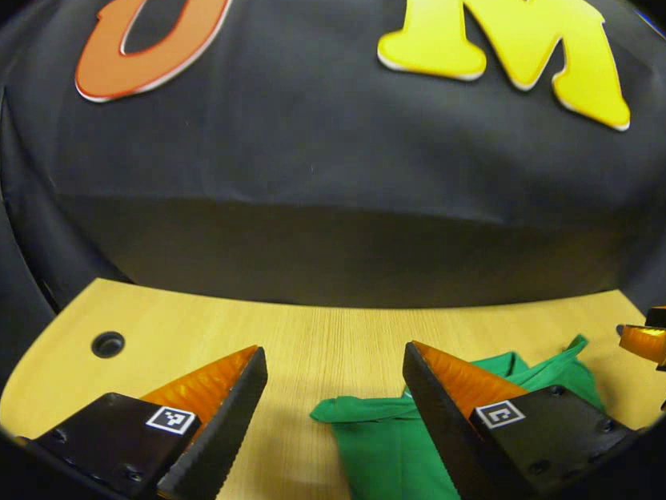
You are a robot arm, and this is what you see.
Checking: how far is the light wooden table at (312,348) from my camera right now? Roughly 11.0 in from the viewpoint.
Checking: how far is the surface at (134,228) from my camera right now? Roughly 8.7 in from the viewpoint.
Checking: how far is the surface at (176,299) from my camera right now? Roughly 12.5 in from the viewpoint.
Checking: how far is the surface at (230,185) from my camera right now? Roughly 7.8 in from the viewpoint.
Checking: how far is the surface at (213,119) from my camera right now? Roughly 6.7 in from the viewpoint.
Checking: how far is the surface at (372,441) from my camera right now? Roughly 6.7 in from the viewpoint.
